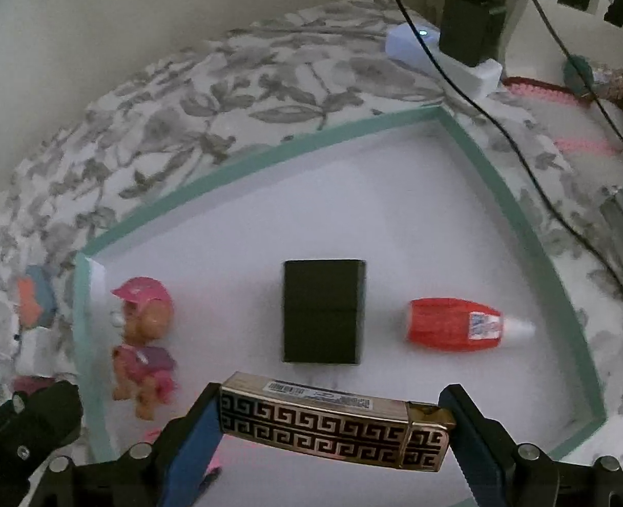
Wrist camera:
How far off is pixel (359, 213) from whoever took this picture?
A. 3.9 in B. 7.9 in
B.
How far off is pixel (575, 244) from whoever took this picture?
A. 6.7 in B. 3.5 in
A.
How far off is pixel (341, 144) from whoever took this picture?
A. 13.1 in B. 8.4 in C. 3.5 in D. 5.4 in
B.
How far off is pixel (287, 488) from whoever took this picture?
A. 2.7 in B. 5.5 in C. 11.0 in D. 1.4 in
B.
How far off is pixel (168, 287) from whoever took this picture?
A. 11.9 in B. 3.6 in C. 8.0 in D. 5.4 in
C.
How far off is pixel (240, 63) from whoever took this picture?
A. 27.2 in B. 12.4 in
B.
